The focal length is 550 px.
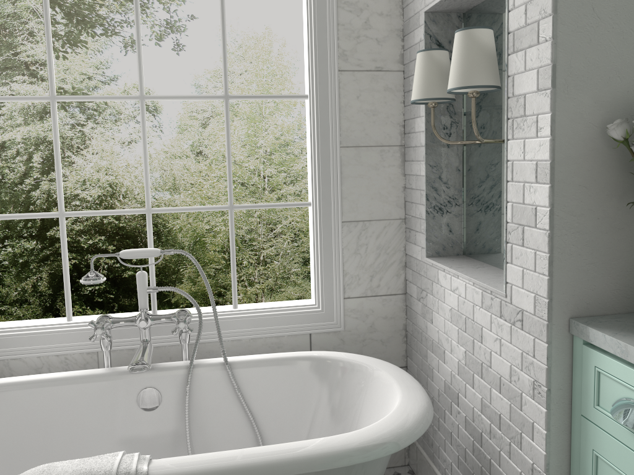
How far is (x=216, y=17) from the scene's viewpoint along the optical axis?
7.38 m

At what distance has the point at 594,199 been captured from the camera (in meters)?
1.59

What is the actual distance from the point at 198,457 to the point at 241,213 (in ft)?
20.2

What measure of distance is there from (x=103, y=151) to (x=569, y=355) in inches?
268

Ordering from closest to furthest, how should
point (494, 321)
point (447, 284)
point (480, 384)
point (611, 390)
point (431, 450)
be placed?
point (611, 390)
point (494, 321)
point (480, 384)
point (447, 284)
point (431, 450)

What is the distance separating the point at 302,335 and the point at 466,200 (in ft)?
3.38

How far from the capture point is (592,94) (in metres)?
1.55

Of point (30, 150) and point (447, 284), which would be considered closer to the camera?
point (447, 284)

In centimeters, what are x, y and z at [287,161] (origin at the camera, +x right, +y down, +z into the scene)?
(-41, -75, 774)

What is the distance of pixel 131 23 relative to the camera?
23.6 feet

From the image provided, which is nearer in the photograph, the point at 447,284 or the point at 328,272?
the point at 447,284

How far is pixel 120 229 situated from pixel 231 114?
217 centimetres

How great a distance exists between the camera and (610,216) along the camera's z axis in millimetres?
1602

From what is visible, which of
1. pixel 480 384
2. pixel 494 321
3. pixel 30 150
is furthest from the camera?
pixel 30 150

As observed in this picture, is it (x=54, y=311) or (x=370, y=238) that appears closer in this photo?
(x=370, y=238)

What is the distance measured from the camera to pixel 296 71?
764cm

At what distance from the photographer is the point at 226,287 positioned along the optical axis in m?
7.75

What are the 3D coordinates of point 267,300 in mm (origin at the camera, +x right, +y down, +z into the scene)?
(-706, 1233, 7873)

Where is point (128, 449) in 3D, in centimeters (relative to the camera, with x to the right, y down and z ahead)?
(-78, 98, 228)

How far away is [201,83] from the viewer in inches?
292

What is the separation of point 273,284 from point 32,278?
3203mm

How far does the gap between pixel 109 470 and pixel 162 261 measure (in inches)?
246

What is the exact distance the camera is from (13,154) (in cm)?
708
